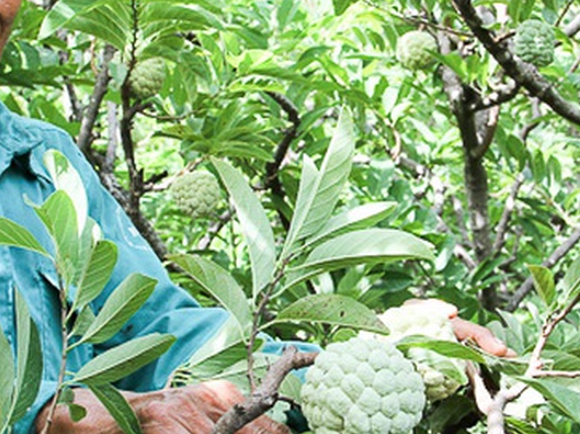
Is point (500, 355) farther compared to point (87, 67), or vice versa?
point (87, 67)

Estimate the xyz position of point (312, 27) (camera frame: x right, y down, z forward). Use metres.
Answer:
(0.06, -0.53, 3.19)

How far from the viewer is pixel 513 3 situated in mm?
2310

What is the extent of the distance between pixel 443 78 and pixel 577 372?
1.78 metres

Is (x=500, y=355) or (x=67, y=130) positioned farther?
(x=67, y=130)

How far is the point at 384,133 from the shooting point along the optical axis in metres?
3.19

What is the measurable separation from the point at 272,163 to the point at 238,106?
323mm

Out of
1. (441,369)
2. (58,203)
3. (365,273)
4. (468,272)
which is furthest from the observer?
(468,272)

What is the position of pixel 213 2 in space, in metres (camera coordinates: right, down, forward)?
(-0.14, -0.39, 2.07)

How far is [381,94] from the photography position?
123 inches

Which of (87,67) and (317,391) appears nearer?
(317,391)

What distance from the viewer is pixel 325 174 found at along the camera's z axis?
3.61 ft

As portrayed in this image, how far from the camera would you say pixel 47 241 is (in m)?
1.76

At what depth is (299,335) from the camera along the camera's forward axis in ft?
8.74

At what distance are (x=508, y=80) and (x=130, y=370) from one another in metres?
2.06

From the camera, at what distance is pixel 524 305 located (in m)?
3.03

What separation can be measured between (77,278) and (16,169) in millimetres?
811

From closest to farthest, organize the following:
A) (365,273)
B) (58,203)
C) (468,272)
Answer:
(58,203), (365,273), (468,272)

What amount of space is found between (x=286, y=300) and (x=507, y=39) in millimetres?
742

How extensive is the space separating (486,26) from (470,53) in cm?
49

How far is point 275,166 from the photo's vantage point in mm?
2906

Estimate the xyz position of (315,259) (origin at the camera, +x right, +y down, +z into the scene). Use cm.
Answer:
(2, 4, 109)

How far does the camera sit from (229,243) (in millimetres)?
3472
